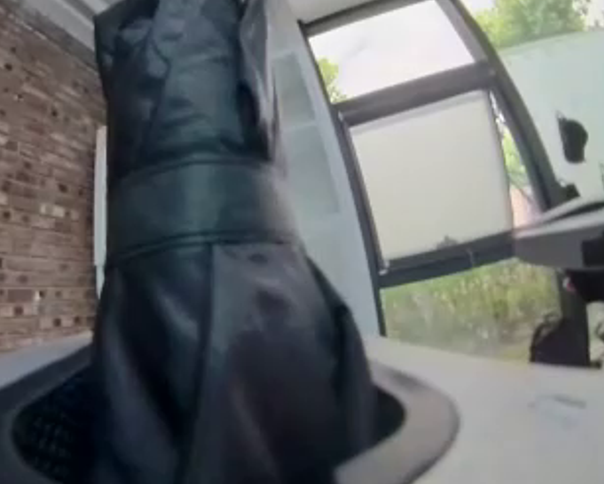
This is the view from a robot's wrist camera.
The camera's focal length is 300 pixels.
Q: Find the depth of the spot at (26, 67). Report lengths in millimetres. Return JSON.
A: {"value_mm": 725}
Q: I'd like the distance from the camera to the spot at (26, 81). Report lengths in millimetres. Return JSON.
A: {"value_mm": 732}
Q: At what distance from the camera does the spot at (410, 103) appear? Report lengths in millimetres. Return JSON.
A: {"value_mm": 1404}
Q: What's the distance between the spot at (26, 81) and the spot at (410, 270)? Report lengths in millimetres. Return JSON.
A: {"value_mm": 1828}
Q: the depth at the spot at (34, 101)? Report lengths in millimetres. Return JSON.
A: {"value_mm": 782}
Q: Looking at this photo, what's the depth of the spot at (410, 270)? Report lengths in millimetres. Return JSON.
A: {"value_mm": 1331}
